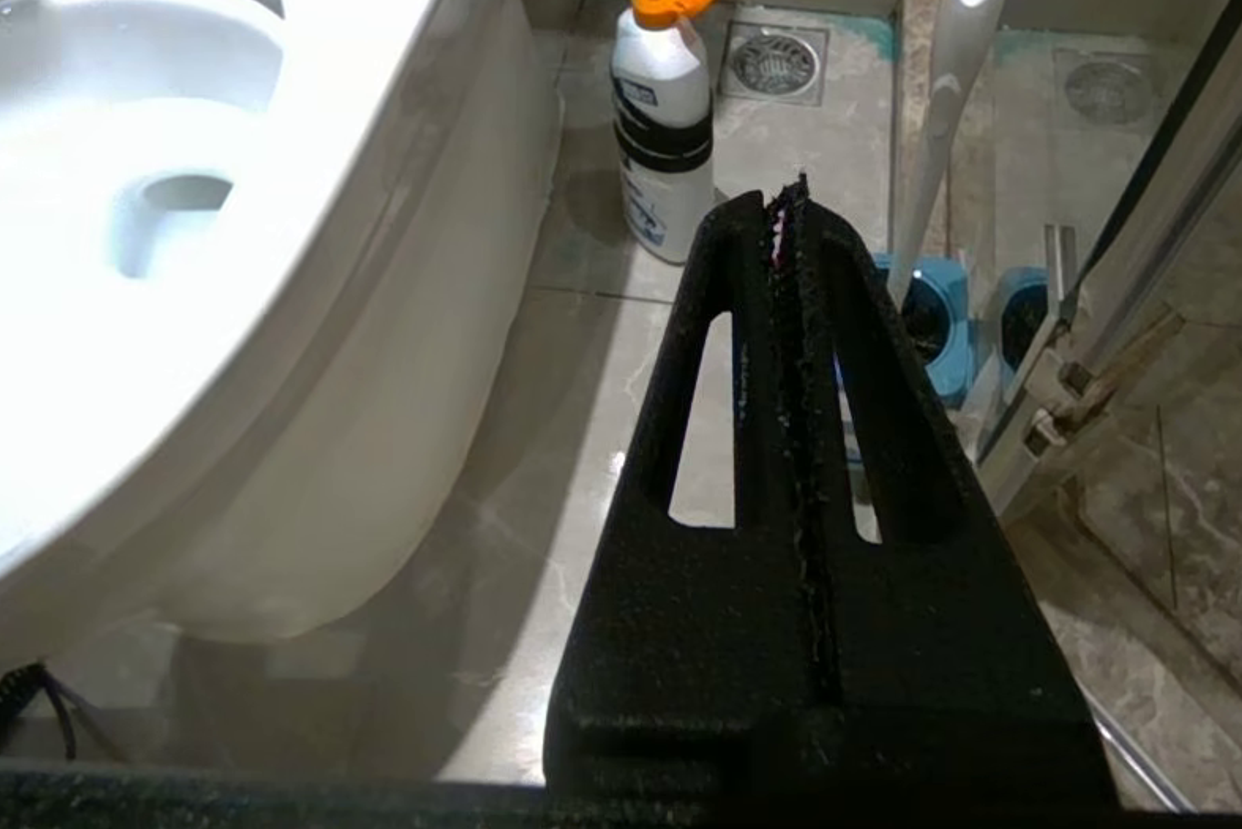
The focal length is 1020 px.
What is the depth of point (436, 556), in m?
0.704
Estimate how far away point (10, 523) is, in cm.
31.9
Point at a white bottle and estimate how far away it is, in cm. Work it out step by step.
Position in the image: (663, 125)
Endpoints: (612, 122), (712, 123)
Size in pixels = sqrt((712 - 612)^2 + (123 - 122)^2) = 100 px
Physical size: about 7.1 cm
Distance = focal length * physical size / size in pixels = 1020 * 7.1 / 100 = 72.4 cm
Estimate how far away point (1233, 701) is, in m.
0.585
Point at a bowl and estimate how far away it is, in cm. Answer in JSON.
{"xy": [52, 183], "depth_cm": 58.1}
